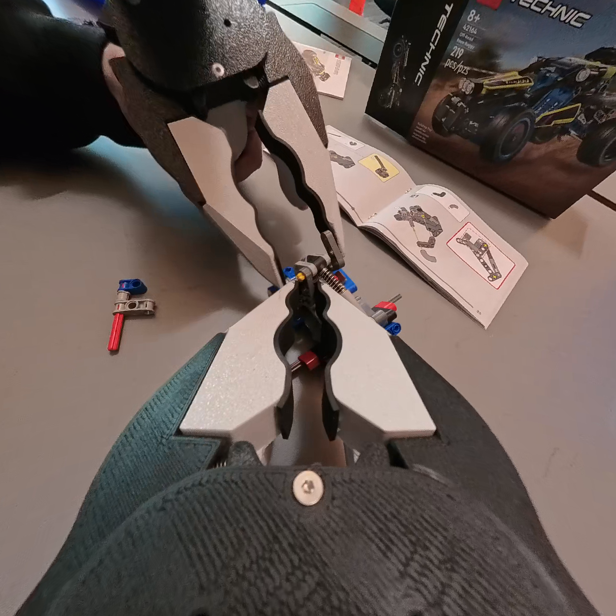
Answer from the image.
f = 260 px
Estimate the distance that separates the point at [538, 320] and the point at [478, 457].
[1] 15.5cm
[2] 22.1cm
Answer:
2
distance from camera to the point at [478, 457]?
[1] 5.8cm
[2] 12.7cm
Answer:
1
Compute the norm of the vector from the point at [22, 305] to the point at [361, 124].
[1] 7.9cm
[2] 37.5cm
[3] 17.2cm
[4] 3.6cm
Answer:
2
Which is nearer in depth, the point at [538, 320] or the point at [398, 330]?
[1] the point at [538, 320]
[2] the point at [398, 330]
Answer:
2
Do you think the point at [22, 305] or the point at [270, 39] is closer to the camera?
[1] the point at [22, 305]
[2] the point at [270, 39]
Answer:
2
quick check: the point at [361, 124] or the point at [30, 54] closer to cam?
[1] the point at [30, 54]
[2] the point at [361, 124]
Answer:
1
